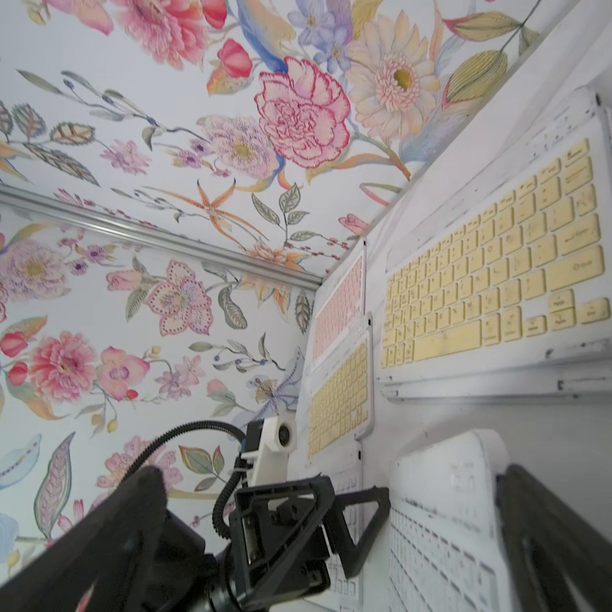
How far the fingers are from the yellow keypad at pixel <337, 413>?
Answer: Roughly 41.1 centimetres.
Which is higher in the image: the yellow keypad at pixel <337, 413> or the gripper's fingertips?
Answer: The yellow keypad at pixel <337, 413>.
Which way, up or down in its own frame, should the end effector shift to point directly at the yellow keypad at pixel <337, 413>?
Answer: Down.
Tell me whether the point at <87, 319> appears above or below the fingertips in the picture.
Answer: Above.
